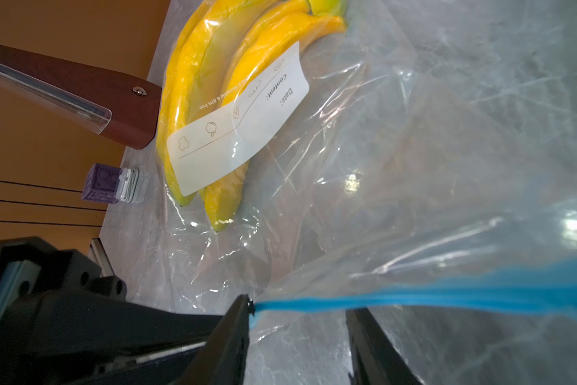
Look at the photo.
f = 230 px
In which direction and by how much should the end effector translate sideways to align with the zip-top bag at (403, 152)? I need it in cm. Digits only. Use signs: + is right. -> 6.0
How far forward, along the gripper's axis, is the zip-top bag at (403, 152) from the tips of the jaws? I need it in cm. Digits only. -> 6.2
